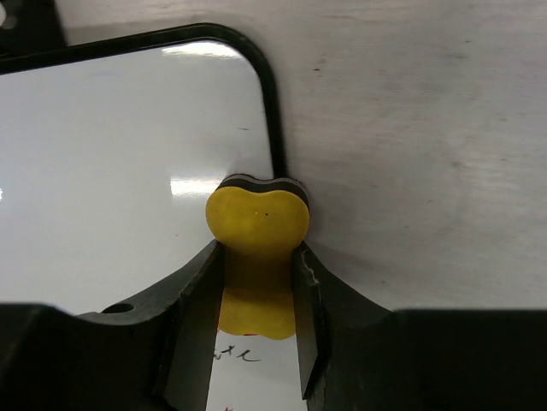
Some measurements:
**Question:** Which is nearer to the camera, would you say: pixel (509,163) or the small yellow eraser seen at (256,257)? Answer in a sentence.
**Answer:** Between pixel (509,163) and the small yellow eraser seen at (256,257), the lens is nearest to pixel (509,163).

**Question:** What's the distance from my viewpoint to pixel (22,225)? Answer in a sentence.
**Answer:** In this image, the depth of pixel (22,225) is roughly 24.1 centimeters.

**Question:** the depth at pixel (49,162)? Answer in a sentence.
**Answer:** Seen from the camera, pixel (49,162) lies at a depth of 20.0 centimeters.

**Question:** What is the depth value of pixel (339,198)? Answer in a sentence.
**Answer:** In camera coordinates, pixel (339,198) has a depth of 14.0 centimeters.

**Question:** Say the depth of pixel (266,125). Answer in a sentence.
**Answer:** Judging by eye, pixel (266,125) is 13.8 centimeters from the camera.

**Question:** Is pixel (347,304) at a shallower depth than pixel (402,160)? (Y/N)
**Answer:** Y

